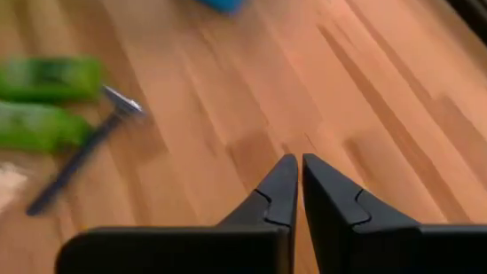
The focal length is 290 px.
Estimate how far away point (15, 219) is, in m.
0.217
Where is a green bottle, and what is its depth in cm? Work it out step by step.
Pixel: (34, 79)
Edges: (43, 57), (44, 102)
Apparent span = sqrt((44 - 43)**2 + (102 - 57)**2) = 45 px
True span ~ 3.9 cm
Depth = focal length * true span / apparent span = 290 * 3.9 / 45 = 25.1 cm
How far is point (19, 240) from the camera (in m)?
0.212
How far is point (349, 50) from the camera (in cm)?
27.3
